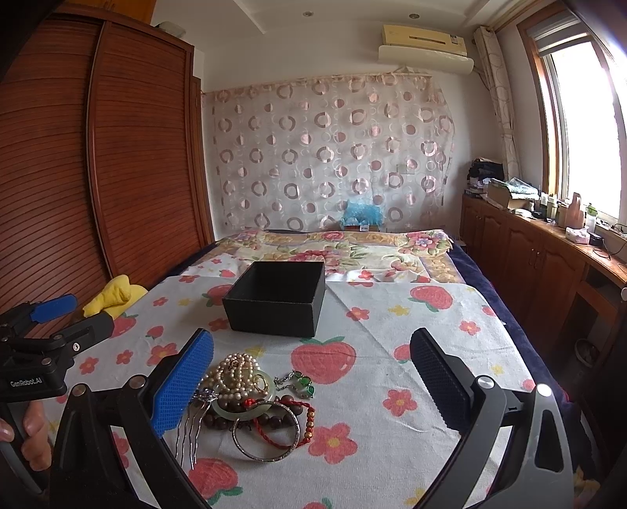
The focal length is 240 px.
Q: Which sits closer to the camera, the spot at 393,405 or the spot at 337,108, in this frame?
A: spot at 393,405
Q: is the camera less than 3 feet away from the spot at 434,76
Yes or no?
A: no
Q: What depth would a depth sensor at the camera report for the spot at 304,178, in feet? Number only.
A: 6.9
